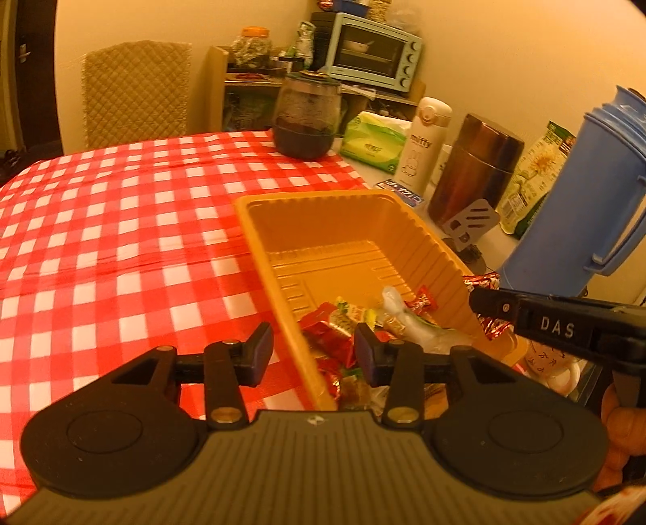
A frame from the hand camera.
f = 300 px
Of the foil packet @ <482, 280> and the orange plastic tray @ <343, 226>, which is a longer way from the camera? The orange plastic tray.
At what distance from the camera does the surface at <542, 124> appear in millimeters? Approx. 712 millimetres.
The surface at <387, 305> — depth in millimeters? Approx. 294 millimetres.
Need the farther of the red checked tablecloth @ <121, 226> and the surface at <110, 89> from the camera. The surface at <110, 89>.
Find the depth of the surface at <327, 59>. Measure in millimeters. Approx. 1021 millimetres.
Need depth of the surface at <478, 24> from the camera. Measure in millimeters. Approx. 789 millimetres.
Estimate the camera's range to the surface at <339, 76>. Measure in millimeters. Approx. 1080 millimetres.
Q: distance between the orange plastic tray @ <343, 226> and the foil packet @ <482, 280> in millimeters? Approx. 208 millimetres.
